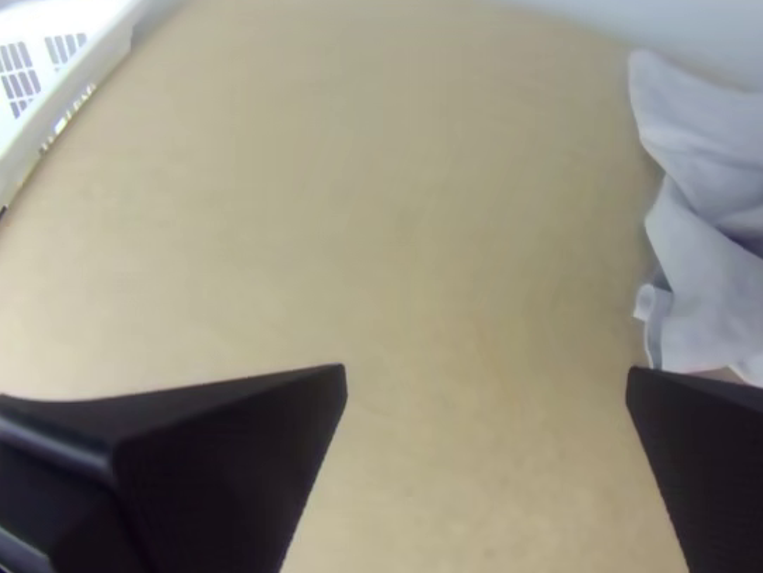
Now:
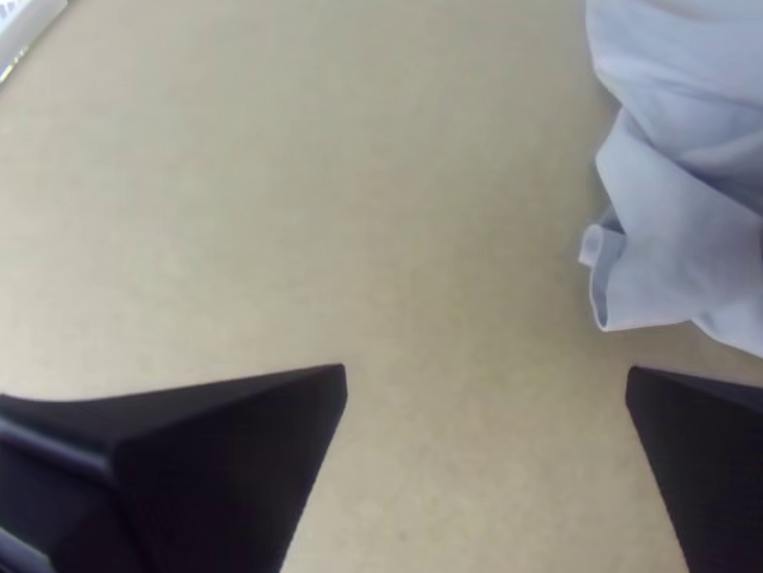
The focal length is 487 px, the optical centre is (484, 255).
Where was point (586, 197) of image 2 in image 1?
[636, 258]
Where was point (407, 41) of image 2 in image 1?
[473, 110]
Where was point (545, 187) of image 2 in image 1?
[602, 250]
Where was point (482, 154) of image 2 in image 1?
[547, 219]
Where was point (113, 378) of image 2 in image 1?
hidden
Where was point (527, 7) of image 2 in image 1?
[576, 77]
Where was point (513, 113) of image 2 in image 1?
[571, 181]
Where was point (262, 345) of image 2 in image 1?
hidden
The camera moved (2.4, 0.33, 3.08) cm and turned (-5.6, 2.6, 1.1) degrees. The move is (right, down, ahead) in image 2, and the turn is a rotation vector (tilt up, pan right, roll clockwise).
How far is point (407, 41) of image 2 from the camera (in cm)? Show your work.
In image 1: (473, 110)
Lens distortion: too large to triangulate
Depth by eye ≈ 27.7 cm
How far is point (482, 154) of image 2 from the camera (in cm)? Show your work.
In image 1: (547, 219)
Lens distortion: small
With the camera's turn undone = (547, 219) rotated by (5.6, -2.6, -1.1) degrees = (524, 170)
Disparity in x = 524 - 482 = 42 px
Pixels from centre = 524 - 484 = 40 px
Depth = (focal length * move right - pixels from centre * move ahead) / disparity = (487 * 2.4 - 40 * 3.08) / 42 = (1168.8 - 123.2) / 42 = 1045.6 / 42 = 24.9 cm
